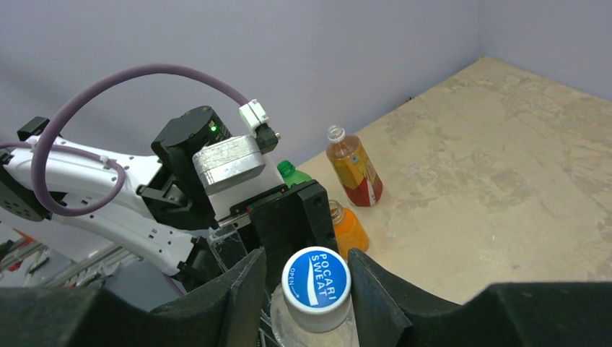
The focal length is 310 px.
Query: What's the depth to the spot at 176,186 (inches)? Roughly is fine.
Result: 13 inches
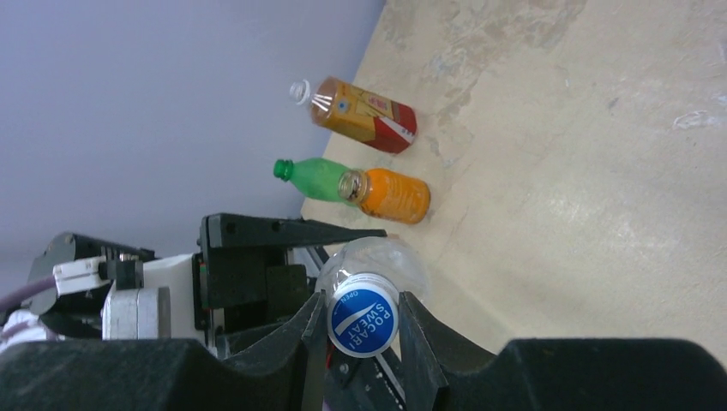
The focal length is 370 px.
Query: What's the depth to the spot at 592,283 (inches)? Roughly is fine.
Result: 12 inches
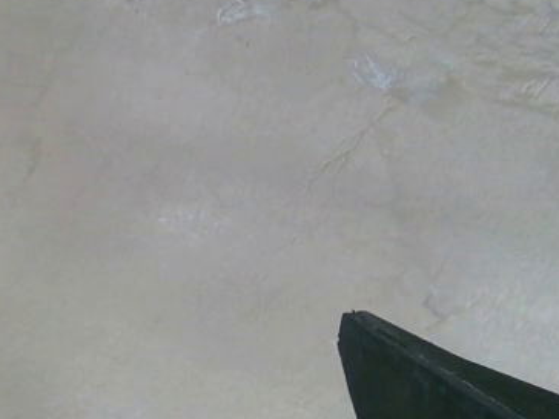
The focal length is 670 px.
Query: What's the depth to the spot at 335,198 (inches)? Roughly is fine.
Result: 13 inches
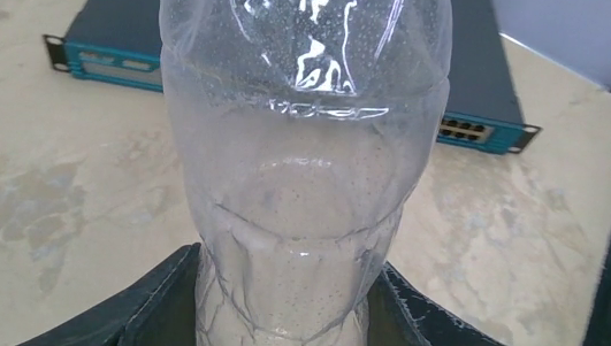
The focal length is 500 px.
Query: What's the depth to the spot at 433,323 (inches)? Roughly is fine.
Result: 4 inches
